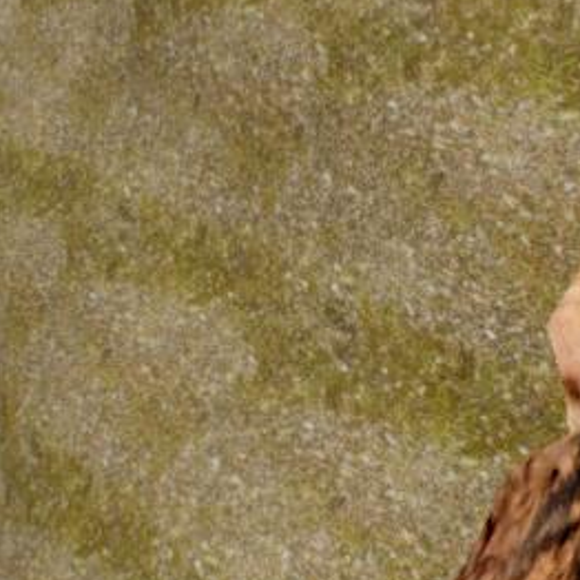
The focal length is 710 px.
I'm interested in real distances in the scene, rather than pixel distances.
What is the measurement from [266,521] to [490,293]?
2.99 m

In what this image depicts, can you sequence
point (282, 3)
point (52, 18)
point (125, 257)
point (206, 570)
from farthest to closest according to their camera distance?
point (52, 18) → point (125, 257) → point (282, 3) → point (206, 570)

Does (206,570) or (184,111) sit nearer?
(206,570)

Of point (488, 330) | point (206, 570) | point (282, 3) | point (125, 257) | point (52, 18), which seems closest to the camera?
point (488, 330)

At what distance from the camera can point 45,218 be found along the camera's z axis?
9830 millimetres

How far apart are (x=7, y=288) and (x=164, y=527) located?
14.7ft

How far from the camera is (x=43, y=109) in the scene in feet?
34.2

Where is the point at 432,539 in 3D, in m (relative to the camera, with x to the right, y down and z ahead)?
(1.30, 2.25, 6.15)

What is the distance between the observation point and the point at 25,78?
1083cm

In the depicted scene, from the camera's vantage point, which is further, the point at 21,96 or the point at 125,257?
the point at 21,96

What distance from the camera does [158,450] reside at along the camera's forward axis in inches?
297

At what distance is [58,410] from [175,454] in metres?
2.07

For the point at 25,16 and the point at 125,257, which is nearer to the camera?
the point at 125,257

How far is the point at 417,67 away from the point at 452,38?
404 mm

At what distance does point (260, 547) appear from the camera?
6.60 m

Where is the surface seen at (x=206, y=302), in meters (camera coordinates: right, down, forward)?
(-0.87, 0.16, 7.89)

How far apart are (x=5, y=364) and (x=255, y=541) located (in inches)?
193

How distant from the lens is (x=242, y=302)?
7.64 metres

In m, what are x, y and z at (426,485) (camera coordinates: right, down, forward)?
(1.26, 1.80, 6.29)

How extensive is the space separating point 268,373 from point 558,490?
3.17 metres

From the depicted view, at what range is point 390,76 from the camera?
6740 mm

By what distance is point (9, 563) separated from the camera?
8.93 metres

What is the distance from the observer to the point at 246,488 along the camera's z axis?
270 inches
